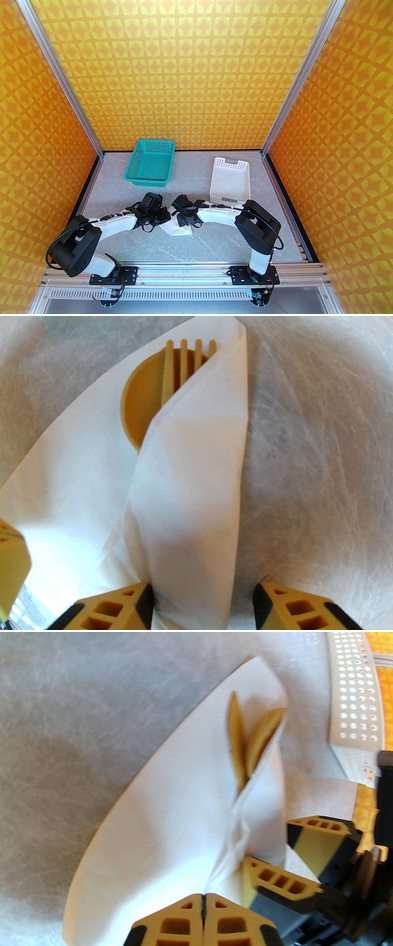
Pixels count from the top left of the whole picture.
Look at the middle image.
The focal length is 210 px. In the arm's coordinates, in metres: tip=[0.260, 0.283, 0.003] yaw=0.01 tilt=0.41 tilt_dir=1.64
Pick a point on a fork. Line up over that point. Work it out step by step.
Fork: pixel (189, 356)
Spot straight below the gripper: (203, 587)
Error right in the picture ≈ -0.005 m
Error up in the picture ≈ 0.105 m
Picture right, in the arm's axes = (cos(yaw), sin(yaw)) = (cos(0.01), sin(0.01)) = (1.000, 0.010)
Picture up, in the arm's axes = (-sin(yaw), cos(yaw)) = (-0.010, 1.000)
Move = error right * picture right + error up * picture up = -0.005 * (1.000, 0.010) + 0.105 * (-0.010, 1.000) = (-0.006, 0.105) m
New position = tip + move = (0.260, 0.283) + (-0.006, 0.105) = (0.254, 0.388) m
Length of the move = sqrt((-0.006)^2 + 0.105^2) = 0.105 m
Already lined up (within 0.02 m)? 0.105 >= 0.02, so no
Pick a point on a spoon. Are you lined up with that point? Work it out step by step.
Spoon: pixel (138, 405)
Spot straight below the gripper: (203, 587)
Error right in the picture ≈ -0.026 m
Error up in the picture ≈ 0.082 m
Picture right, in the arm's axes = (cos(yaw), sin(yaw)) = (cos(0.01), sin(0.01)) = (1.000, 0.010)
Picture up, in the arm's axes = (-sin(yaw), cos(yaw)) = (-0.010, 1.000)
Move = error right * picture right + error up * picture up = -0.026 * (1.000, 0.010) + 0.082 * (-0.010, 1.000) = (-0.027, 0.082) m
New position = tip + move = (0.260, 0.283) + (-0.027, 0.082) = (0.233, 0.365) m
Length of the move = sqrt((-0.027)^2 + 0.082^2) = 0.086 m
Lined up (within 0.02 m)? 0.086 >= 0.02, so no
